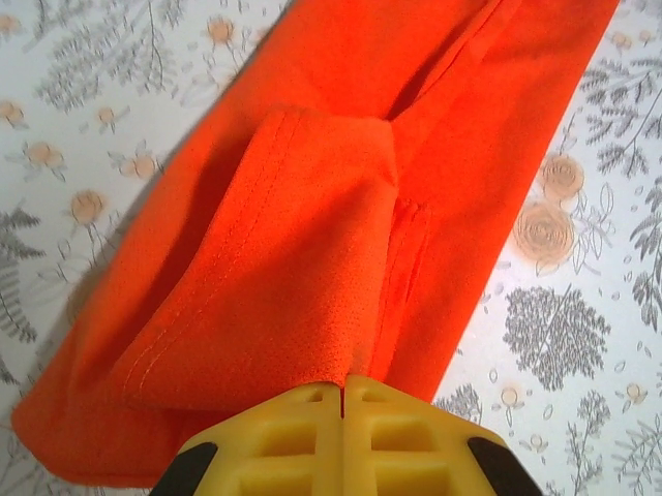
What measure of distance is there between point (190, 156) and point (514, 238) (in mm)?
191

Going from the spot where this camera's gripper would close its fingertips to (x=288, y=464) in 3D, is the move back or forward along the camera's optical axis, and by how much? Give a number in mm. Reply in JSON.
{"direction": "back", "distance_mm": 35}

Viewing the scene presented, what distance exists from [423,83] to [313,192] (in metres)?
0.13

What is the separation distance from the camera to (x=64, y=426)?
18.3 cm

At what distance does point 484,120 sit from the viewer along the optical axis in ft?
0.81

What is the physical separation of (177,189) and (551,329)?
22.0cm

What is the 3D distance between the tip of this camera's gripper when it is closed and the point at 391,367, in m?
0.12

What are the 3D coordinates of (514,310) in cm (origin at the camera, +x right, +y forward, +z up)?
(10.2, 22.8, -3.5)

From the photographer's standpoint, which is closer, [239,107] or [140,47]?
[239,107]

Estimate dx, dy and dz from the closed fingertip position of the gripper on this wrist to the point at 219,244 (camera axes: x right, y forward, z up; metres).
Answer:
(-0.046, 0.061, 0.036)

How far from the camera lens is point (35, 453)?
184 millimetres

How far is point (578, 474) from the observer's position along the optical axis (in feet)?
0.69

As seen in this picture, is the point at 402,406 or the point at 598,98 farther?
the point at 598,98

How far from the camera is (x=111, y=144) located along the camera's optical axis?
0.774 feet

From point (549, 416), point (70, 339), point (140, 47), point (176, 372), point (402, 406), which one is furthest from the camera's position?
point (140, 47)

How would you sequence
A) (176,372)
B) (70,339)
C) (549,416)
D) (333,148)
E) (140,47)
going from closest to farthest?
(176,372)
(333,148)
(70,339)
(549,416)
(140,47)

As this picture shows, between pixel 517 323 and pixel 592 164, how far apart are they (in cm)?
11.7

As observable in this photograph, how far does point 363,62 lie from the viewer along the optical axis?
0.25 meters

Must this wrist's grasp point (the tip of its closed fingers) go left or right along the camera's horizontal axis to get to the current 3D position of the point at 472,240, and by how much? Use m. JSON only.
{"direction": "right", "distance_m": 0.075}

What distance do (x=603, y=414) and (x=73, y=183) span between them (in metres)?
0.32

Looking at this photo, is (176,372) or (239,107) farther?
(239,107)

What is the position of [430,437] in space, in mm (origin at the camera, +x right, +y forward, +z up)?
(16, 67, -32)

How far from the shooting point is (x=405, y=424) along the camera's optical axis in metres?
0.07

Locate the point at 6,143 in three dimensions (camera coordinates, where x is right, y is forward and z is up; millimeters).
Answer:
(-190, 232, 61)

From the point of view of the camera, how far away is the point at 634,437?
0.22 m

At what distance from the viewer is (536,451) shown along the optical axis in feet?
0.69

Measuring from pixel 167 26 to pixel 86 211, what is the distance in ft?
0.43
